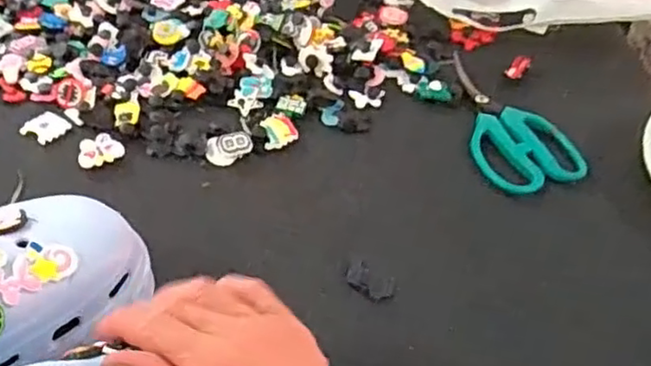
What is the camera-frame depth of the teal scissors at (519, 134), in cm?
54.9
